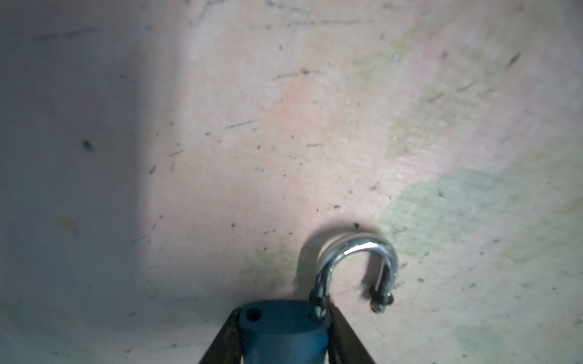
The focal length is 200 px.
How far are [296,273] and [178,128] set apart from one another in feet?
0.219

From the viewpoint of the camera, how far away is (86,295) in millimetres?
93

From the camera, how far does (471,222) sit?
0.076 meters

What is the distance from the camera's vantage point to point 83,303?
0.312 feet

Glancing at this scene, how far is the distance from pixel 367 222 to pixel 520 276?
0.072 m

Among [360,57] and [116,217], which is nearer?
[360,57]

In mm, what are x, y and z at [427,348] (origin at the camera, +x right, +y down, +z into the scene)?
(75, 73, 106)

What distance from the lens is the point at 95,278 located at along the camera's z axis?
8.9cm

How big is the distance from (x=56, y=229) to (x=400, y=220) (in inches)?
5.18

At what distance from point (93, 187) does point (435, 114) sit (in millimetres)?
115

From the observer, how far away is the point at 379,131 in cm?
6.3

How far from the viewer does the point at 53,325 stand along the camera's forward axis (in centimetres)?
10.2

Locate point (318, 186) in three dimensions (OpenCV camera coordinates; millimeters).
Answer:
(12, -4, 71)

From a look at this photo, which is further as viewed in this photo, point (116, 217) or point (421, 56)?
point (116, 217)

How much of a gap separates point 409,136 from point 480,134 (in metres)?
0.022

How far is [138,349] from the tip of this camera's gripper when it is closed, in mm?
82

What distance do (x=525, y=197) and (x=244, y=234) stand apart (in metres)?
0.101

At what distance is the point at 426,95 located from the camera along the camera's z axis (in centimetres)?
5.9

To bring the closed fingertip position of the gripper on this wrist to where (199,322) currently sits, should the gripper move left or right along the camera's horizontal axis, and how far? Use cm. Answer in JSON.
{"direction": "left", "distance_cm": 4.0}

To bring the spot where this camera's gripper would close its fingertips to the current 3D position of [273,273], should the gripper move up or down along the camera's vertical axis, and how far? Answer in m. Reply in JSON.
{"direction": "up", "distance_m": 0.022}

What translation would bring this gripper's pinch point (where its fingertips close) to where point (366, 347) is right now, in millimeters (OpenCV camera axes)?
(44, 21, 12)

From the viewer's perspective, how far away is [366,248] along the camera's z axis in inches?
2.95

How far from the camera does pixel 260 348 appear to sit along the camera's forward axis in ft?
0.253

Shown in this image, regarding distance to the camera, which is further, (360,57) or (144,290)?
(144,290)

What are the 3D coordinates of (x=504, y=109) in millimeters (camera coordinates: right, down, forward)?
(65, -25, 60)
